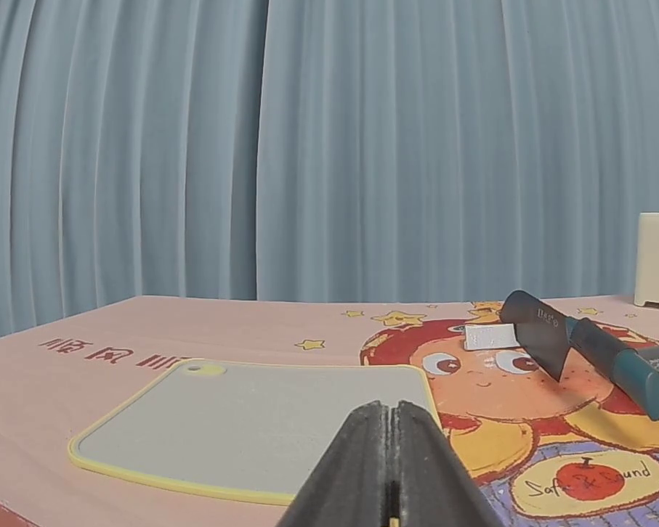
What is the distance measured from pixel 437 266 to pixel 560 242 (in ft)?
1.331

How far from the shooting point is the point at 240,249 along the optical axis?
3.929 feet

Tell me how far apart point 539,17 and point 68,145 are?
1.814 m

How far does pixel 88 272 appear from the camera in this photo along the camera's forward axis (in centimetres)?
135.4

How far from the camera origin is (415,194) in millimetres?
1093

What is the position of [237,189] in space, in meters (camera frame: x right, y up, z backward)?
(-0.292, 0.231, -1.174)

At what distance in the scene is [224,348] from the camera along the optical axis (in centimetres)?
45.5

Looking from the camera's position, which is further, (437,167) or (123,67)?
(123,67)

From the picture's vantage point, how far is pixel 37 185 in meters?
1.360

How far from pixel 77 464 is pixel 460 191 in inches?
42.22

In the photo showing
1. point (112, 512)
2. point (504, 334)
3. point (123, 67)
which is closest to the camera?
point (112, 512)

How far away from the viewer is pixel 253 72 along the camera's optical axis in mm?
1141

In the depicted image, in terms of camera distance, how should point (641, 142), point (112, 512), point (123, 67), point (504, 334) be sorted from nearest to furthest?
point (112, 512) < point (504, 334) < point (641, 142) < point (123, 67)

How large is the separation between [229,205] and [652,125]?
4.741ft

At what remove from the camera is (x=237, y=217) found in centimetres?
118.4

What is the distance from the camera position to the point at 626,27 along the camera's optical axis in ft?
2.930

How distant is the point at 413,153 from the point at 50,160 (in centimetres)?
143.9

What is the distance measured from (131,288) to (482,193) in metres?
1.254

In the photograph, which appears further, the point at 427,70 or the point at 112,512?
the point at 427,70

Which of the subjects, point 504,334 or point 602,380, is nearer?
point 602,380

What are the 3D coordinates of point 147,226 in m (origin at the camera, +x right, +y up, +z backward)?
(-0.644, 0.117, -1.275)

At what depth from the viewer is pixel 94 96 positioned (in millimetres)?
1264

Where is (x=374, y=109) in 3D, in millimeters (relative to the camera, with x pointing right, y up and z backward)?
(137, 476, -1099)
